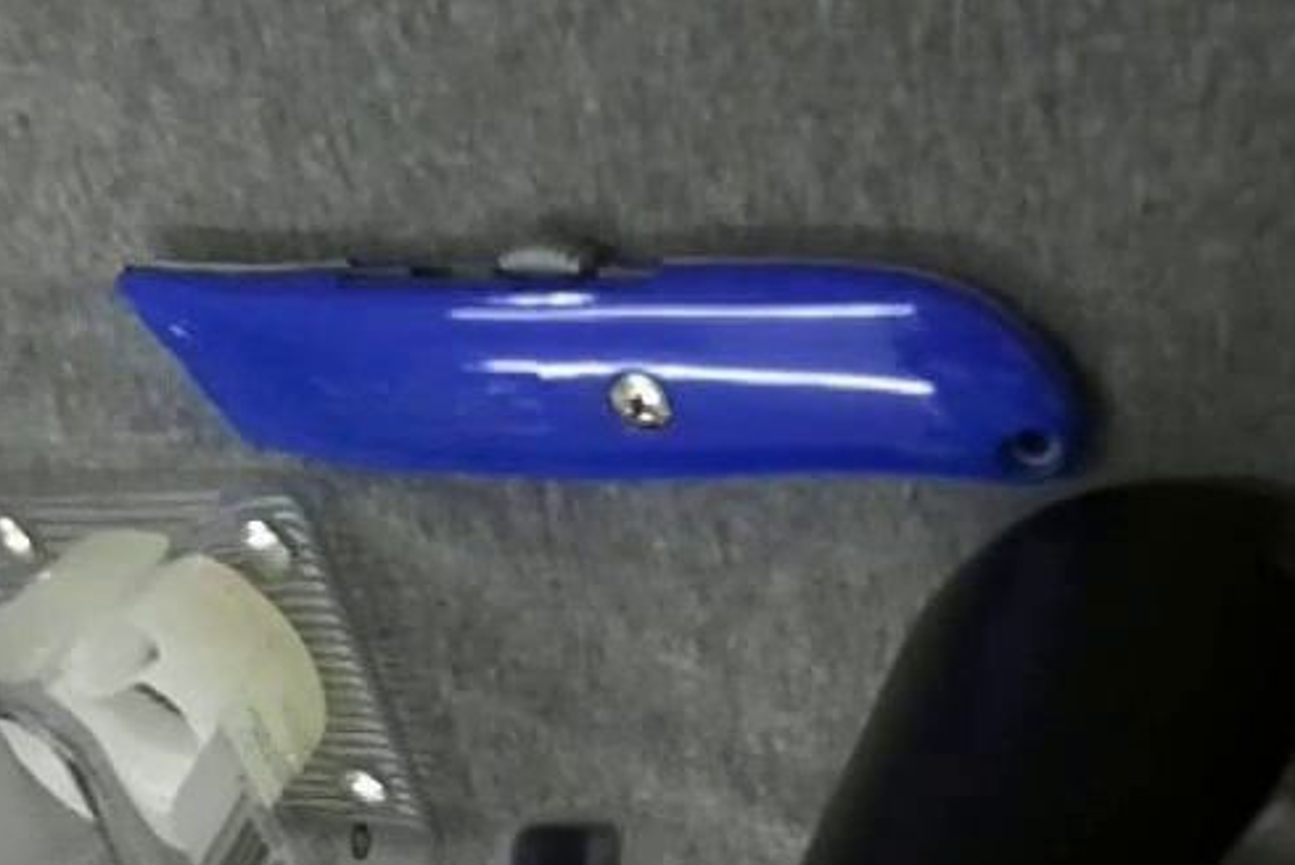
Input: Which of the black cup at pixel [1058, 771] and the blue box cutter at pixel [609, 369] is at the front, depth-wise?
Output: black cup
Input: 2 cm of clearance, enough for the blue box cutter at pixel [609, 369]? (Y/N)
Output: N
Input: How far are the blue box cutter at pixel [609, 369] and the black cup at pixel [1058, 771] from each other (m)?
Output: 0.092
